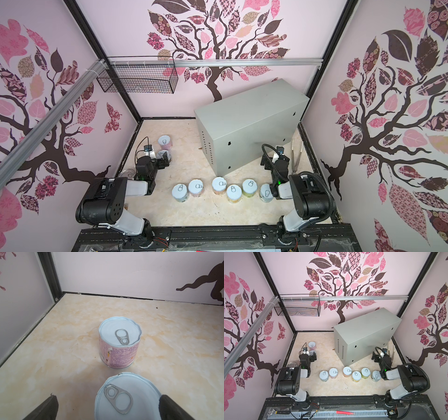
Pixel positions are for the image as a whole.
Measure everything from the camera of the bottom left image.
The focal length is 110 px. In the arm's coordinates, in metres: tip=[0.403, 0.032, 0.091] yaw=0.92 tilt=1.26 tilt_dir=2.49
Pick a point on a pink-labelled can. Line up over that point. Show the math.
Pink-labelled can: pixel (119, 347)
Where the gripper would land: (106, 410)
Offset right in the image ≈ 0.020 m
Offset up in the image ≈ 0.078 m
Image right, in the arm's axes = (cos(yaw), sin(yaw)) = (cos(0.92), sin(0.92)) = (0.606, 0.796)
Image up, in the arm's axes = (-sin(yaw), cos(yaw)) = (-0.796, 0.606)
Move = offset right × image right + offset up × image up = 0.020 × (0.606, 0.796) + 0.078 × (-0.796, 0.606) = (-0.050, 0.063) m
Goal = tip + move = (0.403, 0.032) + (-0.050, 0.063) = (0.353, 0.095) m
Length of the move = √((-0.050)² + 0.063²) = 0.080 m
Lined up before moving (within 0.02 m)? 0.080 ≥ 0.02, so no
